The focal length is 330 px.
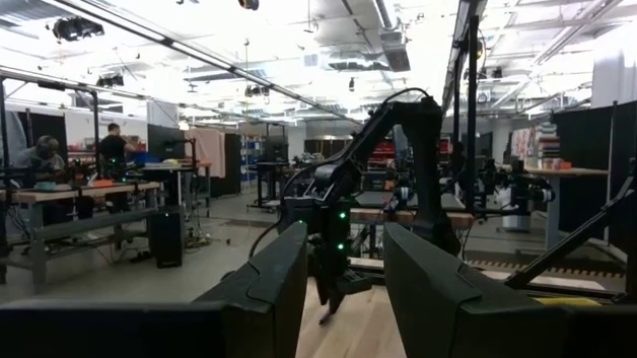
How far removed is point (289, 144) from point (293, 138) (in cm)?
13.5

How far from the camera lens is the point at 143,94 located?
17.764 feet

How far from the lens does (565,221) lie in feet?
11.836

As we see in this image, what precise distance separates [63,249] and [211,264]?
1.436 metres

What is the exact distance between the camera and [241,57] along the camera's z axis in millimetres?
5456

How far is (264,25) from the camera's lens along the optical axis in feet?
14.873

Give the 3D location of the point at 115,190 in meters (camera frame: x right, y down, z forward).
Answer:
(-1.989, 0.109, 3.190)

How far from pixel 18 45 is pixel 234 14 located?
10.236 feet

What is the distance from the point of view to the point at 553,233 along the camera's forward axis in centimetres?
367.1

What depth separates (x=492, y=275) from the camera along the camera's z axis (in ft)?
2.703

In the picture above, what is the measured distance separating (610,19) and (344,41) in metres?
3.308

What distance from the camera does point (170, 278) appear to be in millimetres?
3135

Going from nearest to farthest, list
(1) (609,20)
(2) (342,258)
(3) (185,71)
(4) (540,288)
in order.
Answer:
(2) (342,258) < (4) (540,288) < (1) (609,20) < (3) (185,71)

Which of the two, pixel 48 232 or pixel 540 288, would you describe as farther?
pixel 48 232

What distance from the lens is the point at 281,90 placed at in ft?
18.633

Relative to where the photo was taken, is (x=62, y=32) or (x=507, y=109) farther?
(x=507, y=109)

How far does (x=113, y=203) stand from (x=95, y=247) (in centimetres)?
69.5

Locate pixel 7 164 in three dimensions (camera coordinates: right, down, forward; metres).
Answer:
(-2.878, -0.132, 3.014)

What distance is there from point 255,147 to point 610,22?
210.83 inches

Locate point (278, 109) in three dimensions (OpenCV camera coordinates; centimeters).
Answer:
(-71.3, -124.4, 586.3)

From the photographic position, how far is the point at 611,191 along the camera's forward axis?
3.223m

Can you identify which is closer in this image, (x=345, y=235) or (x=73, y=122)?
(x=345, y=235)

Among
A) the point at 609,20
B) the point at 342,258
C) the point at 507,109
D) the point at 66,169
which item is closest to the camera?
the point at 342,258
